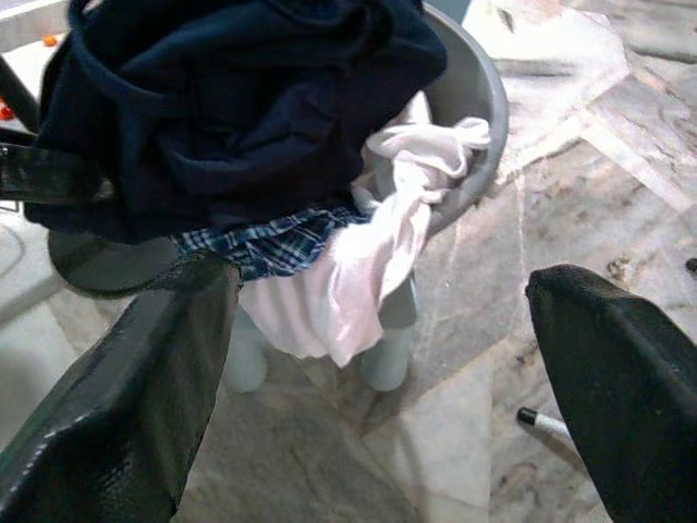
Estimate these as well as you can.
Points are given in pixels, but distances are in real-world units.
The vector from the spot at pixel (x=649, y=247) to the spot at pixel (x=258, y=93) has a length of 41.5 inches.
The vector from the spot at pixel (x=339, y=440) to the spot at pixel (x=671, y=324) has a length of 30.6 inches.
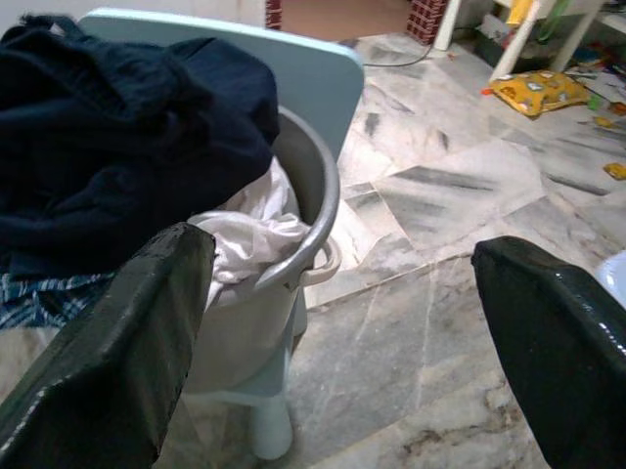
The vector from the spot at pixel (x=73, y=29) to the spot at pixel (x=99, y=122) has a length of 2.6 inches.
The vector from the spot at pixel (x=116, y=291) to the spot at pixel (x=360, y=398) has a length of 34.1 inches.
